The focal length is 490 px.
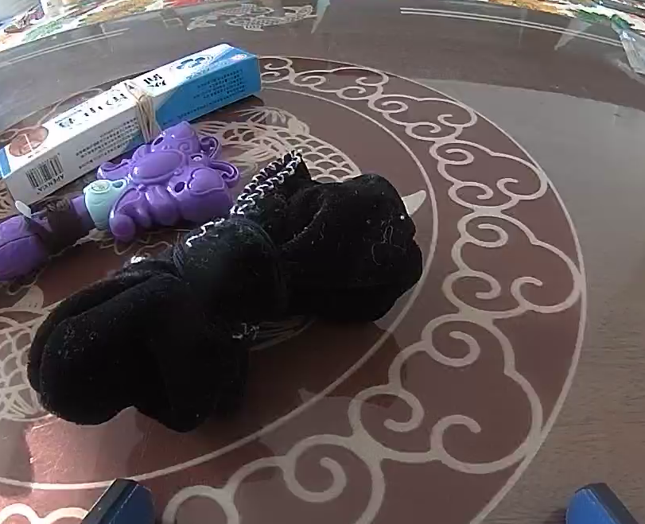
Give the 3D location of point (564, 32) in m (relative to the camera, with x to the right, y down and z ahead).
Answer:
(0.206, -0.214, 0.365)

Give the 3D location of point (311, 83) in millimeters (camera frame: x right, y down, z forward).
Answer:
(-7, -103, 270)

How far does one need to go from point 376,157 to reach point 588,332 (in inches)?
4.53

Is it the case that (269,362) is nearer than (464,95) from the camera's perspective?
Yes

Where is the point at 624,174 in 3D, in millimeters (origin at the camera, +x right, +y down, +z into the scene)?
(144, -48, 203)

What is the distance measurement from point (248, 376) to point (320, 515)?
4.5 centimetres

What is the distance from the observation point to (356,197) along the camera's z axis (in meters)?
0.123

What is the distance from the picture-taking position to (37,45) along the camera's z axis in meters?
0.449

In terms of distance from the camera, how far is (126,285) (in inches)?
4.30

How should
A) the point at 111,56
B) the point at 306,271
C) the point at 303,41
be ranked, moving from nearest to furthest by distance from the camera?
the point at 306,271
the point at 303,41
the point at 111,56

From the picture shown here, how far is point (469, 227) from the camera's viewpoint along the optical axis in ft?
0.574

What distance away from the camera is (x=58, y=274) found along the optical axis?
171mm

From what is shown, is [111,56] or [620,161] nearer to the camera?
[620,161]

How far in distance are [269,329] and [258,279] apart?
0.036m

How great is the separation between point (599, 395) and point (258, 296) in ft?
0.328

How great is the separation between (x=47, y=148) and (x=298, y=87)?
0.138 metres

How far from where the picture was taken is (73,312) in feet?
0.341

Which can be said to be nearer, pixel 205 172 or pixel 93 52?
pixel 205 172

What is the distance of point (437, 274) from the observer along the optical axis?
0.518ft

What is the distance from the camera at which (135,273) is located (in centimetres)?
11.2

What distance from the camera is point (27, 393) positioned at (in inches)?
5.25

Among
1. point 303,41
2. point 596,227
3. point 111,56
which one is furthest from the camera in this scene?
point 111,56

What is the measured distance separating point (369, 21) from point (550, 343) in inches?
12.41
